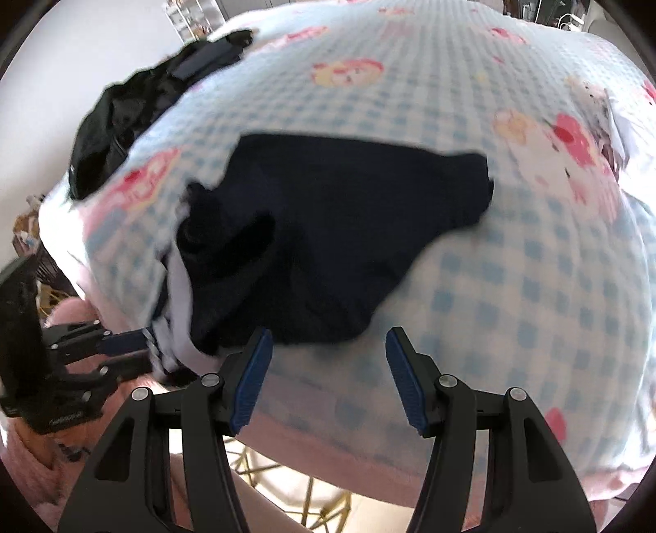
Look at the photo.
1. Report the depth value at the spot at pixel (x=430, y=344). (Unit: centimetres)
It's about 13.2 centimetres away.
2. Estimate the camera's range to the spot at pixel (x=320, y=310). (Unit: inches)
Depth: 5.5 inches.
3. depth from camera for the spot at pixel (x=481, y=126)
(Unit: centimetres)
Estimated at 19.3 centimetres.
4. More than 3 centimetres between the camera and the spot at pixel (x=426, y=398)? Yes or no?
yes
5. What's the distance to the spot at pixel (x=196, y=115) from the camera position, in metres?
Around 0.328 metres.
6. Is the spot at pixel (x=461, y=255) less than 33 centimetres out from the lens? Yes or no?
yes
